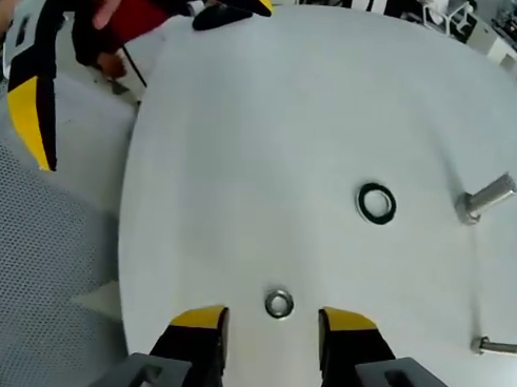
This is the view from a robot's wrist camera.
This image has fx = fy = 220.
the small washer seen at <279, 303> - width	1.8 cm
point-to-point distance the small washer seen at <279, 303>–the large washer seen at <377, 203>	9.9 cm
the large washer seen at <377, 203> camera depth	14.9 cm
